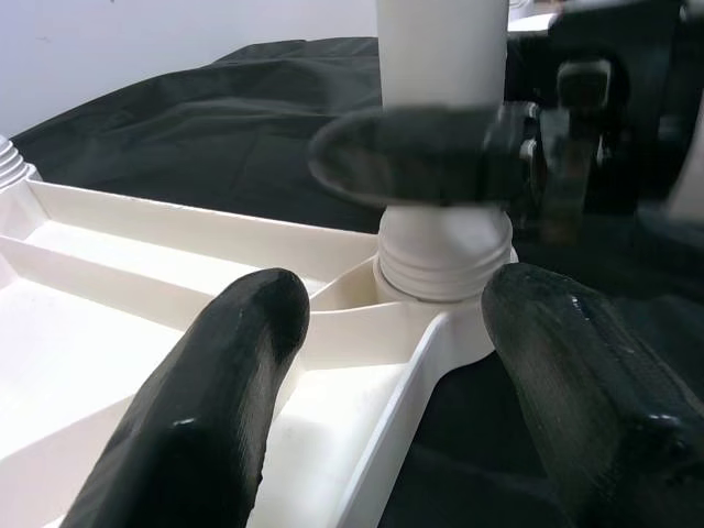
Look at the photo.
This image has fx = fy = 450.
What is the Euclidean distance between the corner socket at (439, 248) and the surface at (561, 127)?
The direct distance between the corner socket at (439, 248) and the surface at (561, 127) works out to 5.1 cm.
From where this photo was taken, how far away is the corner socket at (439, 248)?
In camera coordinates, the corner socket at (439, 248) has a depth of 14.6 cm.
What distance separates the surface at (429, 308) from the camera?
From where the picture was taken, the surface at (429, 308) is about 15.7 cm away.
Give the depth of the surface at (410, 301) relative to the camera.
The estimated depth of the surface at (410, 301) from the camera is 15.9 cm.
